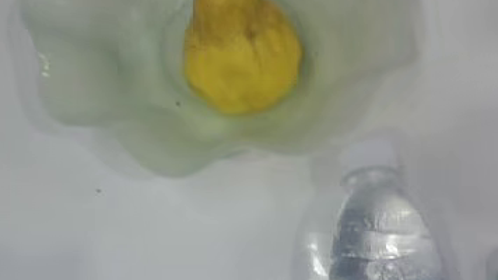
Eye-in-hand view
Prompt: Can you tell whether the pear seen at column 244, row 46 is broader than 5 cm? Format: JSON
Response: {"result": true}

Prompt: How far is the pear seen at column 244, row 46 from me, looking through this camera, in centimeters? Format: JSON
Response: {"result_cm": 36.7}

